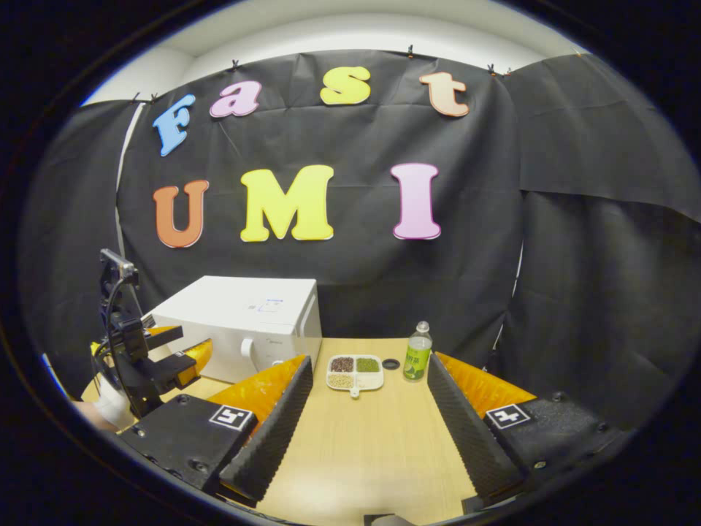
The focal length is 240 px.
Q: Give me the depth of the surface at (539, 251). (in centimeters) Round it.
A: 62
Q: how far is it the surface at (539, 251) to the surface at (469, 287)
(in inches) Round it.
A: 12
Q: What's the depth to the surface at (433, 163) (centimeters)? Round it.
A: 69
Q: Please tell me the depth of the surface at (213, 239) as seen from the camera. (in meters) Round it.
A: 0.81
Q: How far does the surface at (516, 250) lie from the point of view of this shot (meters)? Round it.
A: 0.72
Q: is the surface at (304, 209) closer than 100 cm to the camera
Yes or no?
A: Yes
